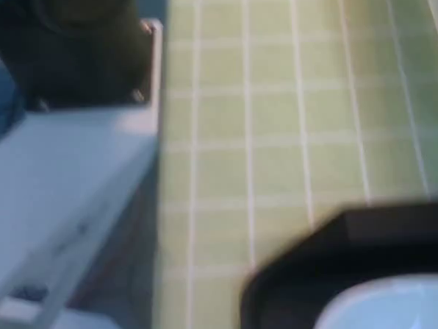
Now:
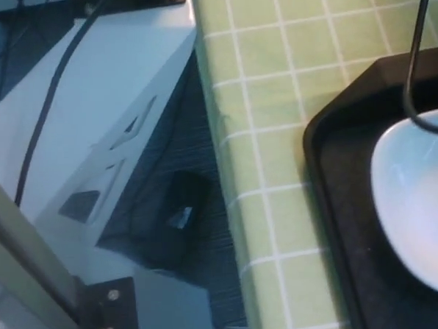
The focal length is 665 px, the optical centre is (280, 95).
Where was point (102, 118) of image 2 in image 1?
[40, 225]
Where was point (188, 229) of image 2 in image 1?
hidden
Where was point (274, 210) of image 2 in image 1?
out of view
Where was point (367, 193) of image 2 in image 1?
out of view
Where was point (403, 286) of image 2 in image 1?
out of view
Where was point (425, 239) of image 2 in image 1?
out of view
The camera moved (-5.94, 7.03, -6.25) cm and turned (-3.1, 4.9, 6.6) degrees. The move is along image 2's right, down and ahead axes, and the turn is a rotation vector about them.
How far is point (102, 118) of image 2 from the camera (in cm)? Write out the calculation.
Match in image 1: (40, 225)
Lens distortion: small
Corrected for the turn = (40, 225) rotated by (3.1, -4.9, -6.6) degrees = (-8, 222)
Parallax in x = -8 - 102 = -110 px
Pixels from centre = -8 - 280 = -288 px
Depth = (focal length * move right - pixels from centre * move ahead) / parallax = (665 * (-5.94) - (-288) * (-6.25)) / (-110) = (-3950.1 - 1800) / (-110) = -5750.1 / (-110) = 52.3 cm
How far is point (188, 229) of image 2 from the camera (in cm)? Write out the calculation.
Match in image 1: hidden, so can't triangulate
Estimated depth ≈ 108.7 cm
